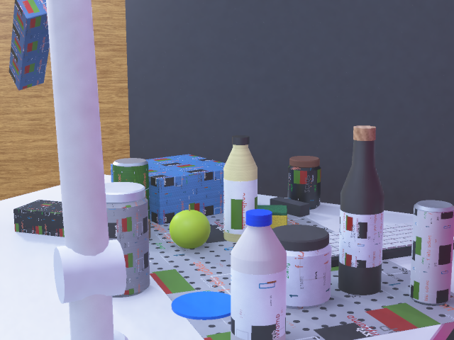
In camera coordinates, the box near column 29, row 43 has a depth of 1059 millimetres.
The photo places the bottle near column 258, row 281 at a depth of 798 millimetres.
From where the picture was taken, the can near column 432, row 252 is about 935 millimetres away.
